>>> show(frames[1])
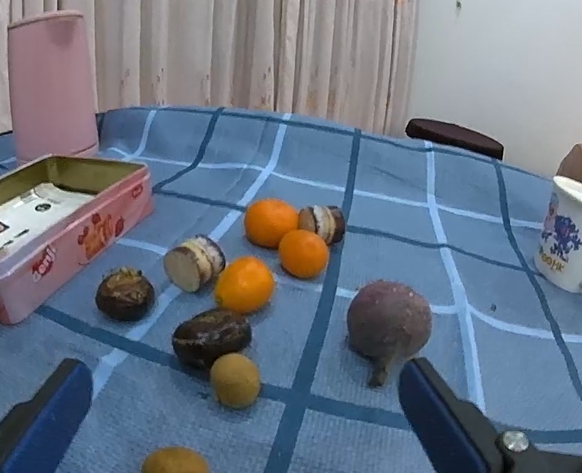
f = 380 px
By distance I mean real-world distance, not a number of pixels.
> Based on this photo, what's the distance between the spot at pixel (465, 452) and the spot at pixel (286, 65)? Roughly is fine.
about 1706 millimetres
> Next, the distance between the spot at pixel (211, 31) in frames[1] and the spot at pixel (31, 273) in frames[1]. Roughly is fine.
about 1318 millimetres
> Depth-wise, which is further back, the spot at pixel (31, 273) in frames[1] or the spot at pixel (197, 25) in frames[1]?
the spot at pixel (197, 25) in frames[1]
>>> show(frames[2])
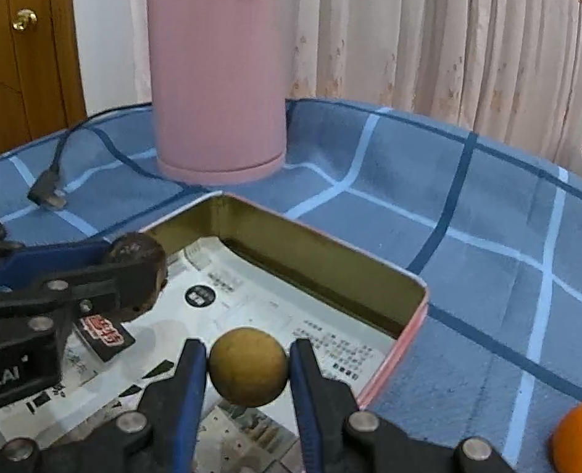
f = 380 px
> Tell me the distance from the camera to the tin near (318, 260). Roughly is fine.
about 225 millimetres
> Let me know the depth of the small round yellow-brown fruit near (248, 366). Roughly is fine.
about 109 millimetres
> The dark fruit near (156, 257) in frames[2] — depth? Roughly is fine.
about 151 millimetres
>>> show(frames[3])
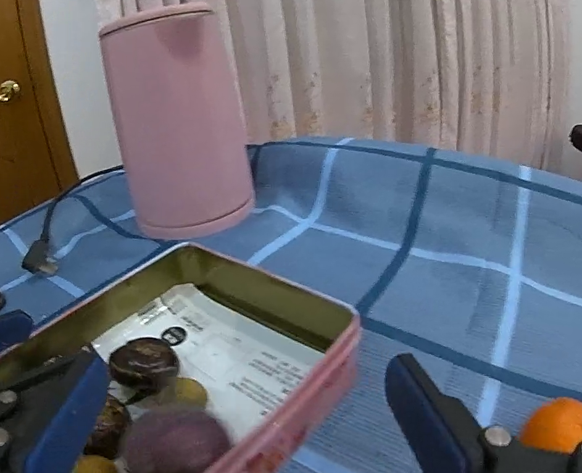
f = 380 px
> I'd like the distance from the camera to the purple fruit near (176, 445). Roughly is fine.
about 128 millimetres
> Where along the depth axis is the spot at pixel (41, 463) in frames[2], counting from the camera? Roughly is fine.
about 57 millimetres
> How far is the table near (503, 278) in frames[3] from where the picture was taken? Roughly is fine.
about 272 millimetres
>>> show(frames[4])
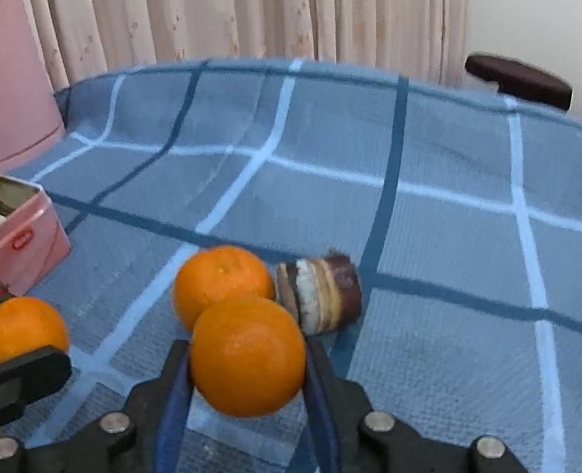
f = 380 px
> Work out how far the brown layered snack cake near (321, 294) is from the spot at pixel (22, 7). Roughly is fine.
about 450 millimetres
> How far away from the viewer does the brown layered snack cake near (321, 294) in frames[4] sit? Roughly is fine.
about 157 millimetres
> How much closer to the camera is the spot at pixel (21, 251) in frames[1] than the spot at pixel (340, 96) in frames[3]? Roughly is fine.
985 millimetres
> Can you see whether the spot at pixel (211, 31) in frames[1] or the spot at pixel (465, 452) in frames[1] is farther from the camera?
the spot at pixel (211, 31) in frames[1]
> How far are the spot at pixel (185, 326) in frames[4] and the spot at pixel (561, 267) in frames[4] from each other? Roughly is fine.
about 234 millimetres
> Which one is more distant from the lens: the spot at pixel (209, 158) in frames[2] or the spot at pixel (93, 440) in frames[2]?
the spot at pixel (209, 158) in frames[2]
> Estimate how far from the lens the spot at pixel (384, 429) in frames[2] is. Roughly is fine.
about 76 millimetres
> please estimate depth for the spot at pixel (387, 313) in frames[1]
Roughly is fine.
about 197 millimetres
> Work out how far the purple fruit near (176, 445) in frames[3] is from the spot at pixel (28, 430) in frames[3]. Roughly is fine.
about 78 millimetres
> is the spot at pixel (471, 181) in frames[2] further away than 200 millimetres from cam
yes
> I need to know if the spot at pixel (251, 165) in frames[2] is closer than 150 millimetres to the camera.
no
